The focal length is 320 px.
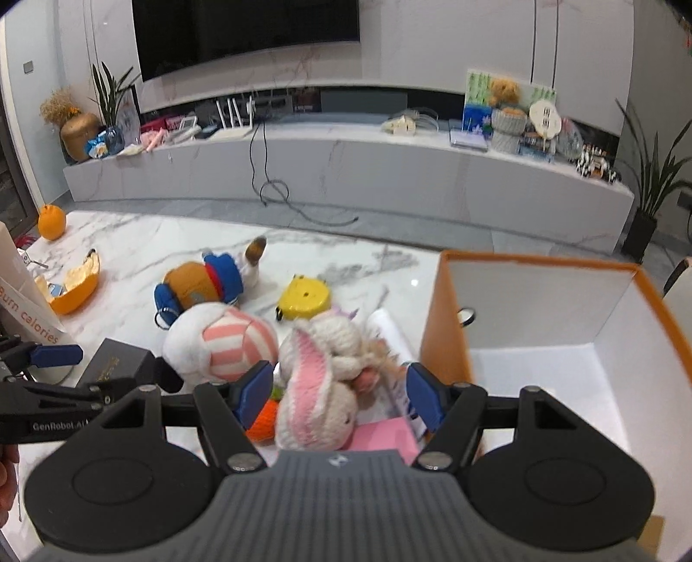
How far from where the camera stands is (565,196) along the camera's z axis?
3.286ft

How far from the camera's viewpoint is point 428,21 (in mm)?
913

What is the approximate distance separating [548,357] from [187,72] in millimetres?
1881

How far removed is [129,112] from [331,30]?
1.380 m

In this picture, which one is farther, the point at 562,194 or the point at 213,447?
the point at 562,194

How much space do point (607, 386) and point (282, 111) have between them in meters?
1.551

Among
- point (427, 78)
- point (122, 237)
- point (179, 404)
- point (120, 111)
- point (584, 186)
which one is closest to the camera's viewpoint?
point (179, 404)

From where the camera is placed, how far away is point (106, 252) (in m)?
0.474

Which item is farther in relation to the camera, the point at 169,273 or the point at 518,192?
the point at 518,192

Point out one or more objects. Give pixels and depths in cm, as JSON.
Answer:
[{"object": "orange box", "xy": [446, 329], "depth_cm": 20.0}, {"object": "knitted rabbit", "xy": [322, 389], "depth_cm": 19.2}]

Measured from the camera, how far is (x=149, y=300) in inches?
14.80

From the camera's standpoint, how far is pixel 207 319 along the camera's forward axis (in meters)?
0.243

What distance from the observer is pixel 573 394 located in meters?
0.247

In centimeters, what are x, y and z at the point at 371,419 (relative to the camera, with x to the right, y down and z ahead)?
(2.5, 10.6, 25.6)

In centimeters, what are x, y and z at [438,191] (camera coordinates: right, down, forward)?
(37.4, -39.0, 117.6)

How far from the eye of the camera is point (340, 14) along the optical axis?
35.95 inches

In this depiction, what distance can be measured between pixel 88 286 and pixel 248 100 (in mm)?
1316

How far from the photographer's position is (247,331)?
23.2 cm
